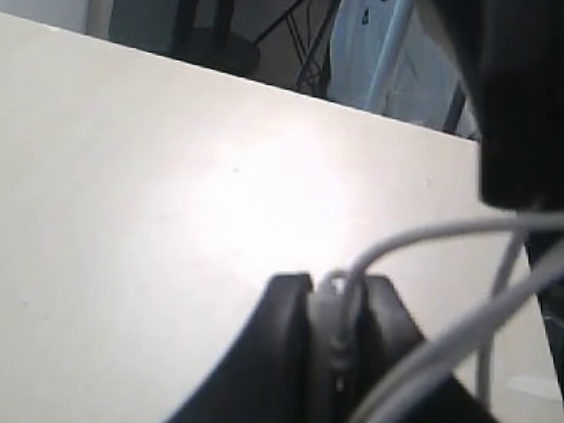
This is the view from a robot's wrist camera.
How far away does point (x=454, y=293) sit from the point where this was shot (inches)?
25.2 inches

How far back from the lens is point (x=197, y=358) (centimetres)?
52.4 centimetres

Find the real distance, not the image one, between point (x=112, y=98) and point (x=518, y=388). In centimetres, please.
47.7 centimetres

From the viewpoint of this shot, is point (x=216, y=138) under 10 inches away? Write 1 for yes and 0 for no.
0

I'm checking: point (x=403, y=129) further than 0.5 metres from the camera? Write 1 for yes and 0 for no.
1

